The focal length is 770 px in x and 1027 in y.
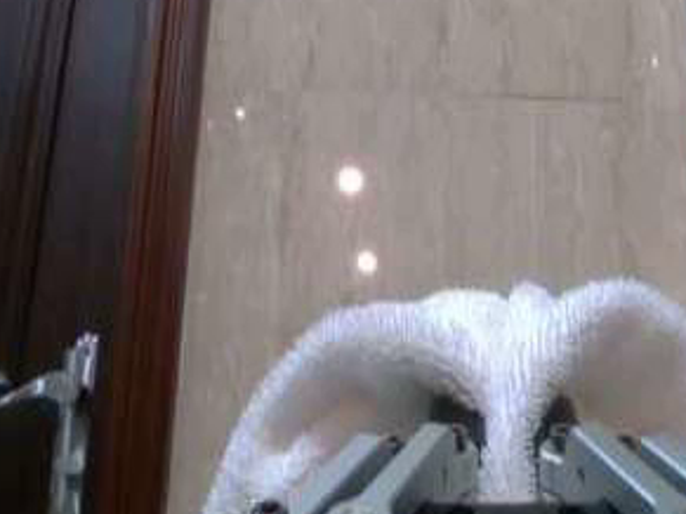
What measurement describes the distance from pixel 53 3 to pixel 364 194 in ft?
1.375

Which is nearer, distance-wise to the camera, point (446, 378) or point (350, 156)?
point (446, 378)

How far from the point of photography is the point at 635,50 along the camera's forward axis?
2.416 feet

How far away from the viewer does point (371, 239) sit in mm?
713

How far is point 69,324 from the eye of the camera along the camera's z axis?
81.5 cm

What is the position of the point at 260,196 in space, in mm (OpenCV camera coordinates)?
(-74, -43, 730)

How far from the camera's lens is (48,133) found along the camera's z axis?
865 millimetres

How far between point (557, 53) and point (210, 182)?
0.348 metres

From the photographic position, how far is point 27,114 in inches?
34.30

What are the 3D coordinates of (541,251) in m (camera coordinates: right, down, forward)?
(0.183, -0.004, 0.699)

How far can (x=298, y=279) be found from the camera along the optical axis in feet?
2.330

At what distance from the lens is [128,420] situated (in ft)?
2.204

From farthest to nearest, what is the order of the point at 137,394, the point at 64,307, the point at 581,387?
the point at 64,307 → the point at 137,394 → the point at 581,387

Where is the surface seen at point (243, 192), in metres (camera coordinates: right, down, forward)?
(-0.089, -0.047, 0.733)

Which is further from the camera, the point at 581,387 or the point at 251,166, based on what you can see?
the point at 251,166

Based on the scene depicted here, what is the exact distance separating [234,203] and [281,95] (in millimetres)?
91

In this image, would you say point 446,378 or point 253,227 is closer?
point 446,378

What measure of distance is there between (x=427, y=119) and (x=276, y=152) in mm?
145

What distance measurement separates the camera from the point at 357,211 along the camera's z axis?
28.38 inches

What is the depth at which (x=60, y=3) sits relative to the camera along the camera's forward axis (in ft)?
2.949

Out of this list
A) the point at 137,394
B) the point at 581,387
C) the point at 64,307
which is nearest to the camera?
the point at 581,387

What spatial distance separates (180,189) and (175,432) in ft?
0.519

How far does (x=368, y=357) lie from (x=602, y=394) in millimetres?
59
